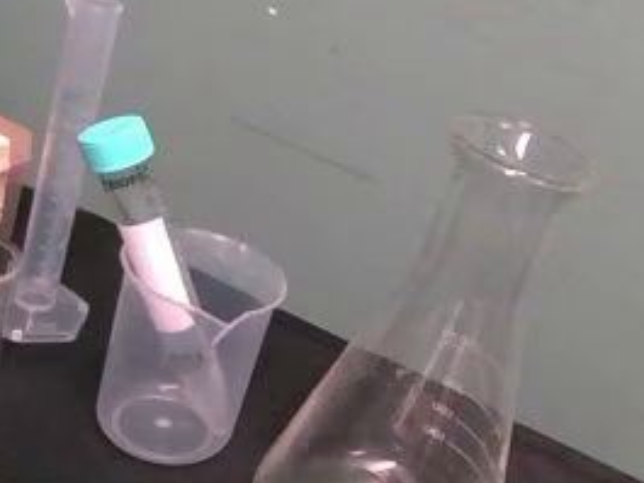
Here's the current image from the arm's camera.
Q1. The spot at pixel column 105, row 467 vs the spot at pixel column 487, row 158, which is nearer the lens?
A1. The spot at pixel column 487, row 158, it seems.

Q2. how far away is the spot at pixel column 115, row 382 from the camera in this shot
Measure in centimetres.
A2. I'd say 33.1 centimeters.

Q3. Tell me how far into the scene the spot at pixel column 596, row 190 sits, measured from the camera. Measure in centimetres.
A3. 62.9 centimeters, roughly.

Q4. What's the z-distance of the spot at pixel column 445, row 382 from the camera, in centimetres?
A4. The spot at pixel column 445, row 382 sits about 28.2 centimeters away.

